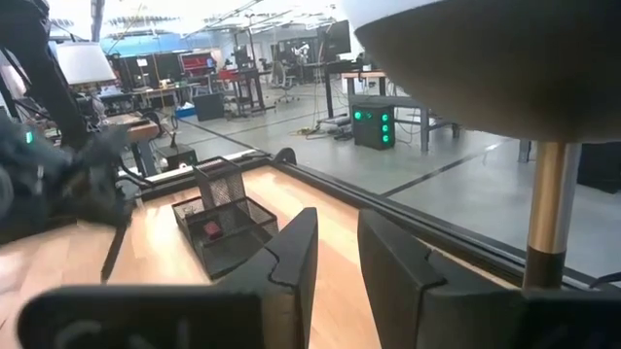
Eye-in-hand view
* **pixel (540, 29) depth value (centimetres):** 7.0
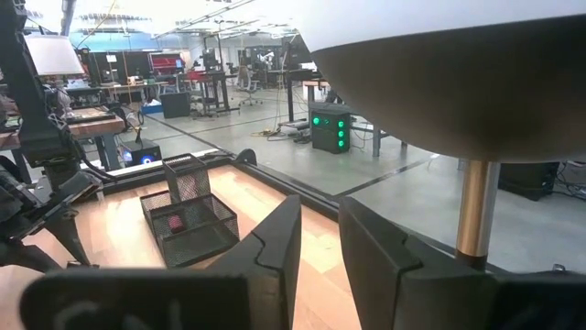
* **pixel (268, 51) depth value (centimetres):** 476.8
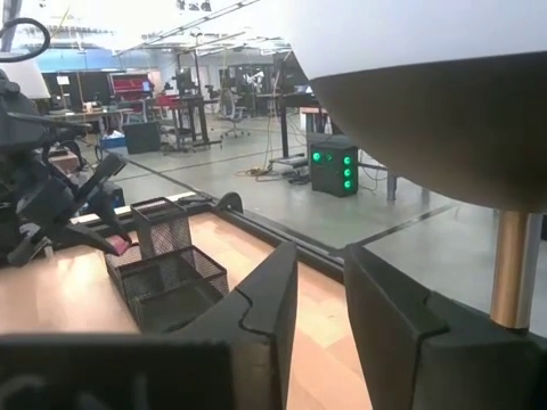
* **pixel (155, 62) depth value (centimetres):** 488.3
